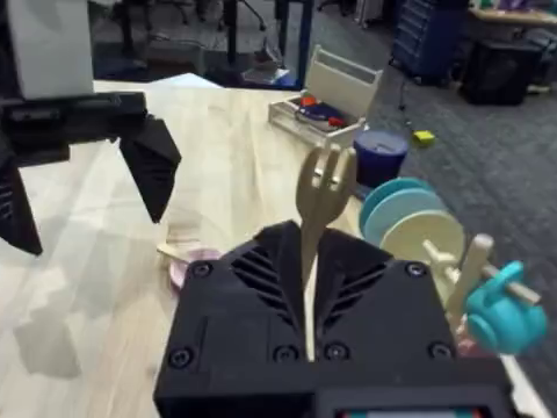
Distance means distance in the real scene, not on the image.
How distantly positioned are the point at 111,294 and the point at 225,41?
3.681 meters

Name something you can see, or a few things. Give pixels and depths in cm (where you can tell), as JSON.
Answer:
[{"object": "utensil", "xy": [176, 249], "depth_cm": 58.1}, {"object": "pink plate", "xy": [176, 275]}]

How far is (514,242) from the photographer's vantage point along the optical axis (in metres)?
1.962

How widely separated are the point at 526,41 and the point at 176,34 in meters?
3.072

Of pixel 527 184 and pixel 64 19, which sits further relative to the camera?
pixel 527 184

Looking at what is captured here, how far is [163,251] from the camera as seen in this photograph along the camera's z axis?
0.558m

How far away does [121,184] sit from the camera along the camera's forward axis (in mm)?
698

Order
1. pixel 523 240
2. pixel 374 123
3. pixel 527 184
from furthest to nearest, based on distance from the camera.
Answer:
pixel 374 123, pixel 527 184, pixel 523 240

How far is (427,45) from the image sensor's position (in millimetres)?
3390

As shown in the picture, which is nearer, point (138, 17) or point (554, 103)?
point (554, 103)

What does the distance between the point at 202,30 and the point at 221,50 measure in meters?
0.589

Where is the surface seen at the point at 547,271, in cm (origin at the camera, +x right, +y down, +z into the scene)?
(119.2, 27.7, 181.7)

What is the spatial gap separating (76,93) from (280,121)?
0.564m

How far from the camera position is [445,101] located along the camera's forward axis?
340.5 cm

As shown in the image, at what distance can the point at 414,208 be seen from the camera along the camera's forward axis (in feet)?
1.685

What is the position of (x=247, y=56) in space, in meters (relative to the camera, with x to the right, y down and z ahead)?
(-0.246, -1.237, 3.442)

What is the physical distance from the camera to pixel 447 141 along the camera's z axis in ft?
9.212

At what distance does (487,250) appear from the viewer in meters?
0.306
